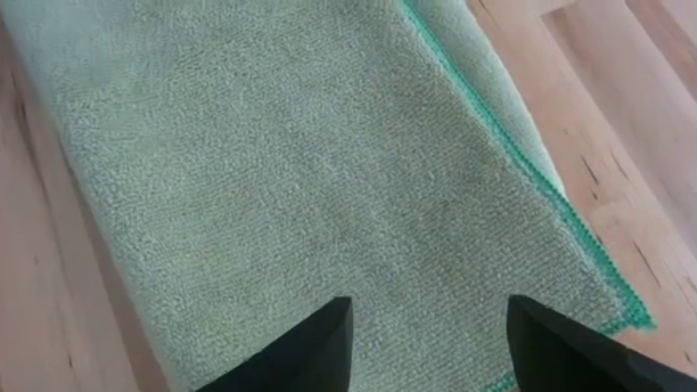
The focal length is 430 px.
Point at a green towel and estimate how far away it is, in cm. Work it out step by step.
Pixel: (294, 173)
Endpoints: (120, 275), (503, 66)
Span in the image = sqrt((503 - 120)^2 + (275 - 66)^2) = 436 px
Actual span ≈ 18.8 cm
Distance from the camera = focal length * actual span / span in the image = 430 * 18.8 / 436 = 18.5 cm
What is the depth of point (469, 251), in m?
0.178
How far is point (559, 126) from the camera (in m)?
0.195
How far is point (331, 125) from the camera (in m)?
0.190
